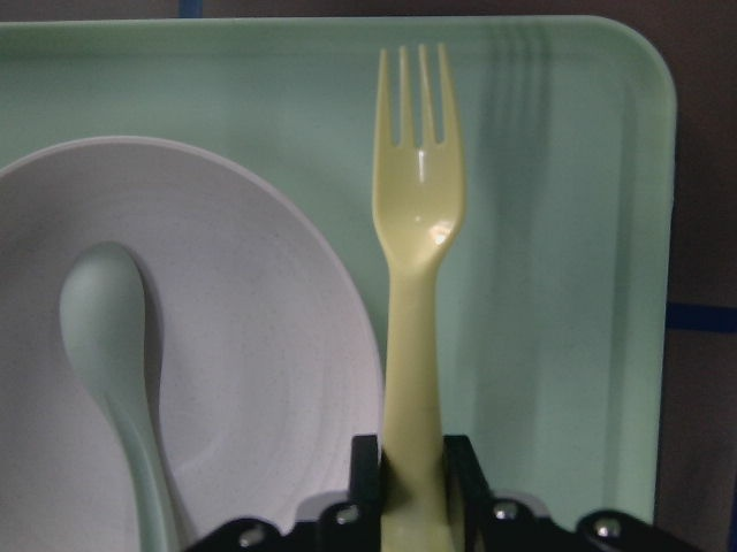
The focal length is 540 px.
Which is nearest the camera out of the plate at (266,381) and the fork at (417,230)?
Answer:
the fork
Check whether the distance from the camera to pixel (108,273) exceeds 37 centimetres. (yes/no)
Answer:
no
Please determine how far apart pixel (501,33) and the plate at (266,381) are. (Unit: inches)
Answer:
6.5 inches
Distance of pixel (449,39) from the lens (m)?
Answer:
0.210 metres
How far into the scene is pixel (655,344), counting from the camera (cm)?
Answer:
20.2 centimetres
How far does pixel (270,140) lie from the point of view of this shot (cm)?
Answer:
21.9 centimetres
